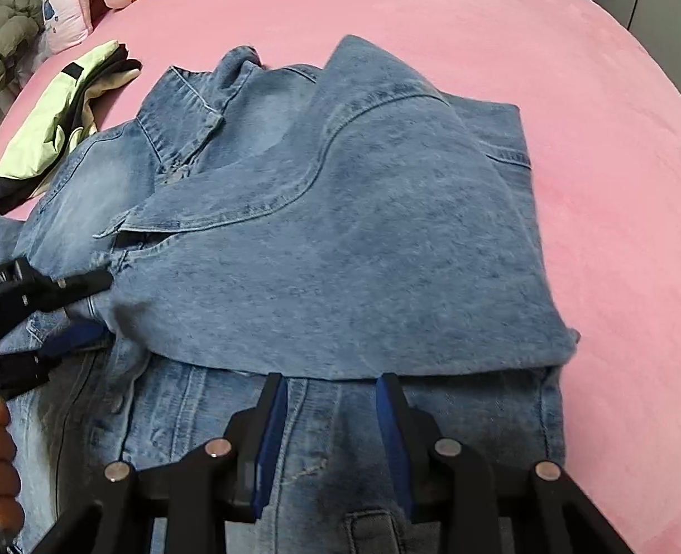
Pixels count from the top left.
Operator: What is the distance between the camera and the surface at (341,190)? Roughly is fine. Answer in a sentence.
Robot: Seen from the camera, the surface at (341,190) lies at a depth of 18 centimetres.
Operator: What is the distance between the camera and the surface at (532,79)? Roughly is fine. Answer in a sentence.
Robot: Seen from the camera, the surface at (532,79) lies at a depth of 26 centimetres.
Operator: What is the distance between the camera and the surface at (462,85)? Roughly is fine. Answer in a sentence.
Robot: Seen from the camera, the surface at (462,85) lies at a depth of 27 centimetres.
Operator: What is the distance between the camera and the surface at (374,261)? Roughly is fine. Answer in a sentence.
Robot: Seen from the camera, the surface at (374,261) lies at a depth of 16 centimetres.
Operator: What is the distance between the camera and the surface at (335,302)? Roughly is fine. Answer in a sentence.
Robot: Seen from the camera, the surface at (335,302) lies at a depth of 19 centimetres.
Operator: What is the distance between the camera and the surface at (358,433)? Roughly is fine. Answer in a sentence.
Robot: Seen from the camera, the surface at (358,433) lies at a depth of 16 centimetres.
